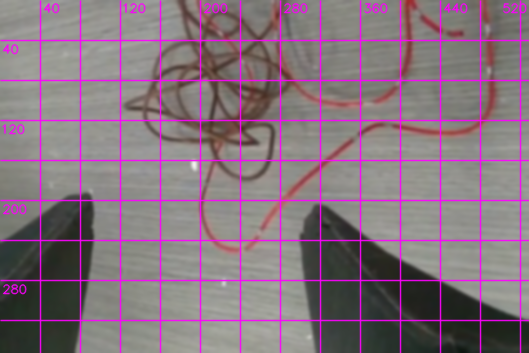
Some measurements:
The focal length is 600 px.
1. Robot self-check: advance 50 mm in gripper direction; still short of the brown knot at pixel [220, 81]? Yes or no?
yes
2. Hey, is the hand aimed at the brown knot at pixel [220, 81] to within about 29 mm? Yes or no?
no
